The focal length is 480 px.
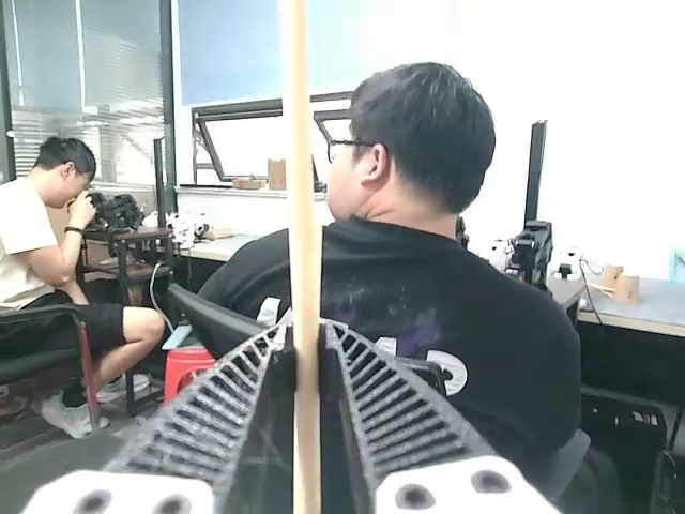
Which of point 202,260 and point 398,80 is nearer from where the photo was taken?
point 398,80

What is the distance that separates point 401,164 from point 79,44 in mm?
2445

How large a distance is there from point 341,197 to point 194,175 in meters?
2.167

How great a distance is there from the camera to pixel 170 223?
2039 millimetres

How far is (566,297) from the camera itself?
3.846ft

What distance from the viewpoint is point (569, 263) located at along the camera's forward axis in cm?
136.4

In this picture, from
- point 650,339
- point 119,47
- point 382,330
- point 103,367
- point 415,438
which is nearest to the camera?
point 415,438

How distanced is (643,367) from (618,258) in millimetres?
505

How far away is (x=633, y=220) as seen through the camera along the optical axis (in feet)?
5.276

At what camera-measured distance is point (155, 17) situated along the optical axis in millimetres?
2546

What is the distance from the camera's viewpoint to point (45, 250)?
1.571 meters

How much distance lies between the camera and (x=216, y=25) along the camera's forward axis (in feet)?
7.824

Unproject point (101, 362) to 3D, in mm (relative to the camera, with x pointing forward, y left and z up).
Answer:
(1670, 805, -385)

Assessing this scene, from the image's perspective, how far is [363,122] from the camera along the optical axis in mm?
608

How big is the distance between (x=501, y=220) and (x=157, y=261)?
1.343 metres

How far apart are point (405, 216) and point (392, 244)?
0.150ft

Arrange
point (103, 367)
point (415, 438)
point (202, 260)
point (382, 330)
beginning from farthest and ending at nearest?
point (202, 260), point (103, 367), point (382, 330), point (415, 438)

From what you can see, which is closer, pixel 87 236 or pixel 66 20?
pixel 87 236

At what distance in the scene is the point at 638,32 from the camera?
1524 millimetres

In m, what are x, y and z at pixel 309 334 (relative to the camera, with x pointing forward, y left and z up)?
(0.124, 0.007, -0.022)

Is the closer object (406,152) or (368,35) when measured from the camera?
(406,152)

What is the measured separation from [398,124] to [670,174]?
1369 millimetres

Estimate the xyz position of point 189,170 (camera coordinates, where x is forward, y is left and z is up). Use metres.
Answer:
(2.638, 0.794, 0.429)
